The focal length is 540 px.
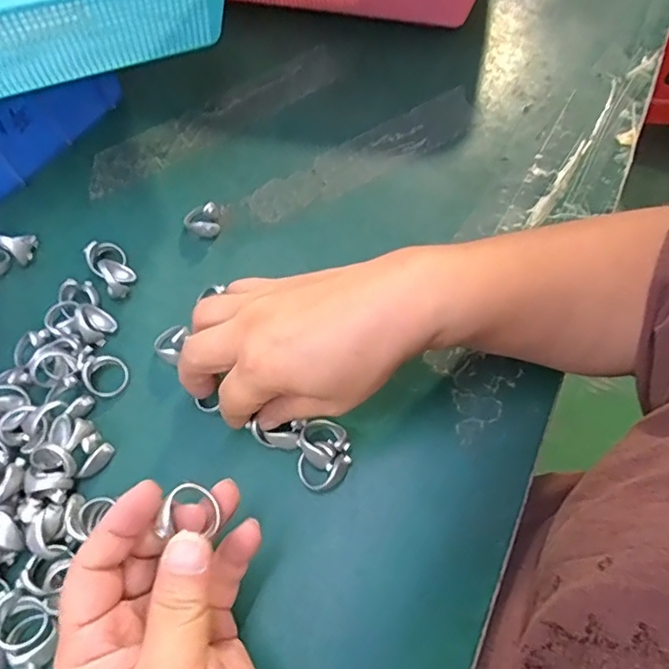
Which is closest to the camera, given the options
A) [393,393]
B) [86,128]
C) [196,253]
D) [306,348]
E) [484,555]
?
[306,348]

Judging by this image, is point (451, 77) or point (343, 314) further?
point (451, 77)

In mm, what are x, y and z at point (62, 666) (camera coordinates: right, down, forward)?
(-99, 122, 199)

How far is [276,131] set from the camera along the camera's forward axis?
1.406 feet

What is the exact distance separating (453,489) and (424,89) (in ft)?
1.055

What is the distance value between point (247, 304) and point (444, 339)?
3.89 inches

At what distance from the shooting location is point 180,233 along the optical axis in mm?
385

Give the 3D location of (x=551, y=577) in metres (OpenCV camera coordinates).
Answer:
(0.095, 0.106, 0.238)

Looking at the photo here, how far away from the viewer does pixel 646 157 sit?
149.0cm

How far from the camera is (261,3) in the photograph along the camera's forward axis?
0.481 meters

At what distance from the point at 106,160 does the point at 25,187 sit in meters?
0.062

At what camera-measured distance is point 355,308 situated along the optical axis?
0.249 meters

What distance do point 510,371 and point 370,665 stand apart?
0.180 metres

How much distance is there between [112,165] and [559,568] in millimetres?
394

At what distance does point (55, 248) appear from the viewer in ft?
1.246

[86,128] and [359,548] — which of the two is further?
[86,128]

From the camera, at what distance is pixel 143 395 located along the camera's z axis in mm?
329

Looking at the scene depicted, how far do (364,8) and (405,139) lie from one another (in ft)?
0.453

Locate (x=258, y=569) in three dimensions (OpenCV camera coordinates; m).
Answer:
(-0.039, 0.122, 0.282)

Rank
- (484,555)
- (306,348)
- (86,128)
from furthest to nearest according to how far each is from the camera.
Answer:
(86,128), (484,555), (306,348)

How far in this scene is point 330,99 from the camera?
0.442m

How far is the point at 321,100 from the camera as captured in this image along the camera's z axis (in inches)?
17.38

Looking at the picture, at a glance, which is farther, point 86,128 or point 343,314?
point 86,128
